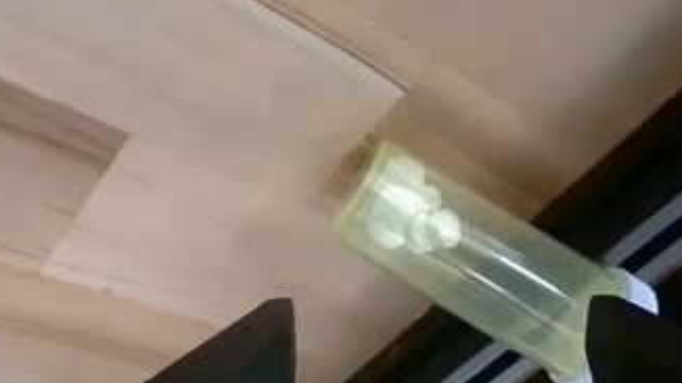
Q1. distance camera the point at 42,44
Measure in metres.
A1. 0.111 m

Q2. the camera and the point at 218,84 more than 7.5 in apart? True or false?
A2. False

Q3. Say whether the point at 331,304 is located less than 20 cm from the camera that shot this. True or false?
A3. True

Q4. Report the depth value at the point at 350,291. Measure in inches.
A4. 6.6 in

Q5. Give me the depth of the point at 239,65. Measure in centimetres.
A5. 11.8 cm

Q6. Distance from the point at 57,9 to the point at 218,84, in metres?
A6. 0.027 m

